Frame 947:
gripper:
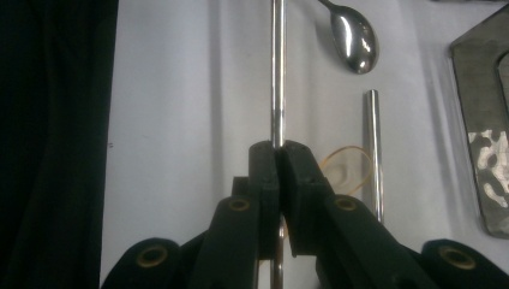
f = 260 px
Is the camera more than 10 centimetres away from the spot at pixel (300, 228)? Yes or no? no
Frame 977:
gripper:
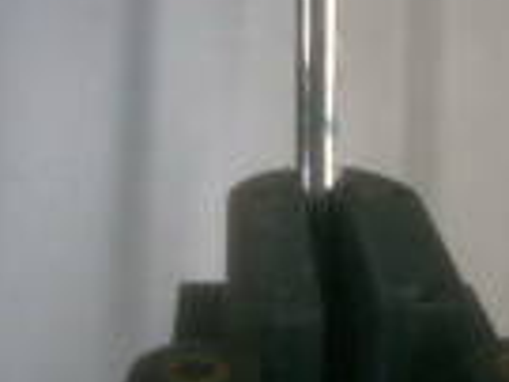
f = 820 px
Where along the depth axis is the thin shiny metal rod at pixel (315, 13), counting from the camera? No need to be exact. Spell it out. ten centimetres
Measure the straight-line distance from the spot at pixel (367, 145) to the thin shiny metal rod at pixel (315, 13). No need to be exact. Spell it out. seven centimetres
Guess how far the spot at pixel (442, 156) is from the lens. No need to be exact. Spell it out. seventeen centimetres
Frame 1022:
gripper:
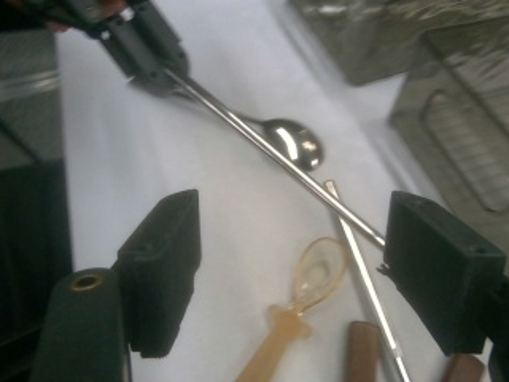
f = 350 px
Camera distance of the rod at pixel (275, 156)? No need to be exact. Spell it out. twenty-four centimetres
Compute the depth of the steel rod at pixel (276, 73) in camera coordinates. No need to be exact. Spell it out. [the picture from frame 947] eleven centimetres
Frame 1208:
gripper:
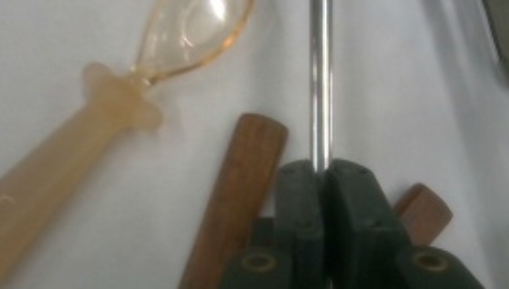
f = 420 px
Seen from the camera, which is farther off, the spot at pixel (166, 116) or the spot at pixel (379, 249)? the spot at pixel (166, 116)
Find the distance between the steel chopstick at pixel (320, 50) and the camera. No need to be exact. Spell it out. twelve centimetres
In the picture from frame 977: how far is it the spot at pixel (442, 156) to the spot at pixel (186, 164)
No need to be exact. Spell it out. five centimetres
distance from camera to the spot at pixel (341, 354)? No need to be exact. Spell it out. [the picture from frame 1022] nineteen centimetres
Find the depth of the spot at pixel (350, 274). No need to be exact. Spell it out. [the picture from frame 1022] twenty-one centimetres
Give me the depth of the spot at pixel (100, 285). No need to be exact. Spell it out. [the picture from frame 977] sixteen centimetres
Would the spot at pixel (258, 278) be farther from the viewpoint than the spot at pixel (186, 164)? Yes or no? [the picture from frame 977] no
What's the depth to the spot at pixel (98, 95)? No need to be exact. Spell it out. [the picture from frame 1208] twelve centimetres
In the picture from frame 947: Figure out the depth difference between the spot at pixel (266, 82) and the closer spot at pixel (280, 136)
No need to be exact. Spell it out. eight centimetres
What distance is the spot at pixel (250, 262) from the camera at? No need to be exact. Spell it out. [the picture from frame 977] eight centimetres
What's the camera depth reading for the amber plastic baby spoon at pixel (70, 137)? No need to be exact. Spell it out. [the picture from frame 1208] twelve centimetres
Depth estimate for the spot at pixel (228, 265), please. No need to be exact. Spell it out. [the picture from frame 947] five centimetres
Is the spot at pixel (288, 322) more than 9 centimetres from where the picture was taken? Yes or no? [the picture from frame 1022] yes
